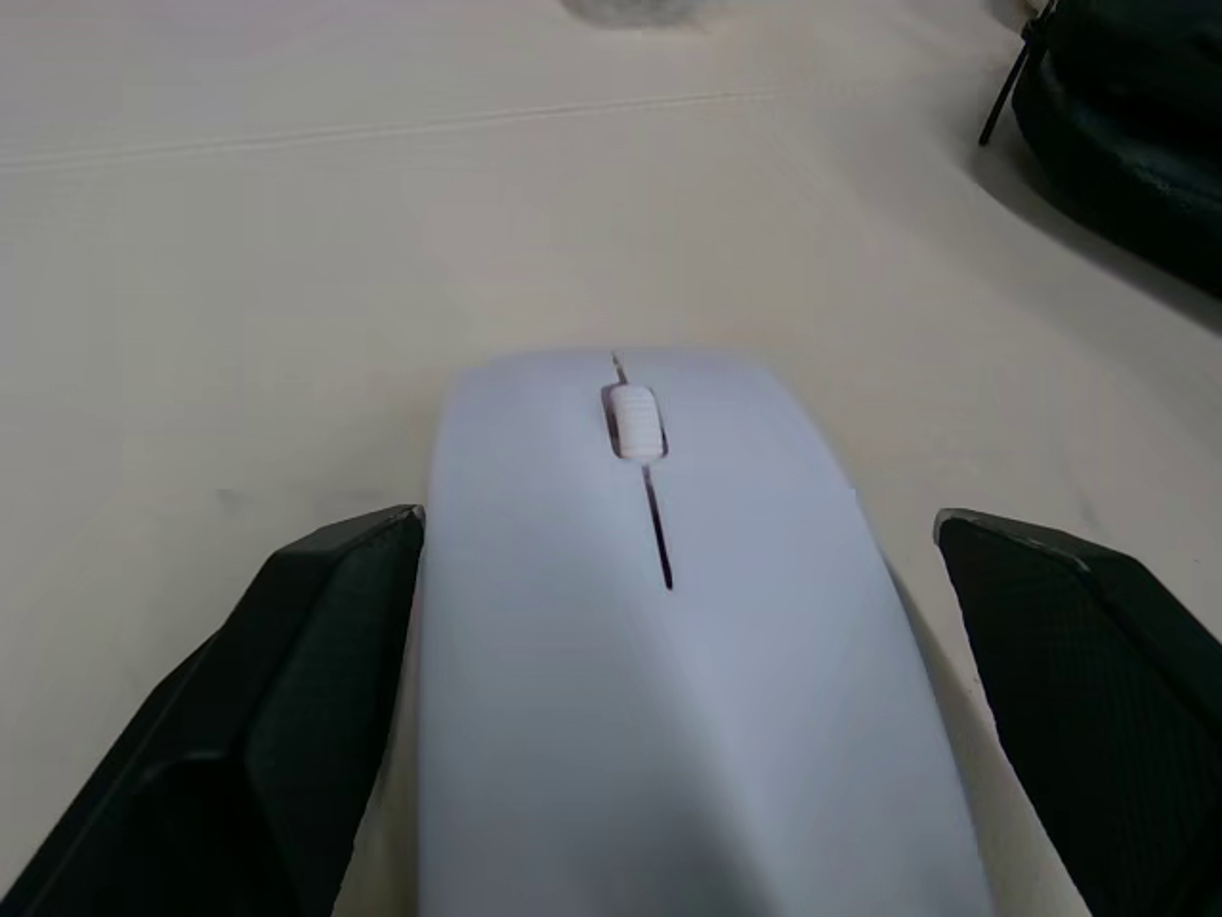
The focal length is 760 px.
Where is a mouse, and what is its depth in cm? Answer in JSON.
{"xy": [676, 711], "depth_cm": 7.2}
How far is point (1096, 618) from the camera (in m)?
0.068
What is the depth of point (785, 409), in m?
0.106
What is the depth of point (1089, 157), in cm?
18.0
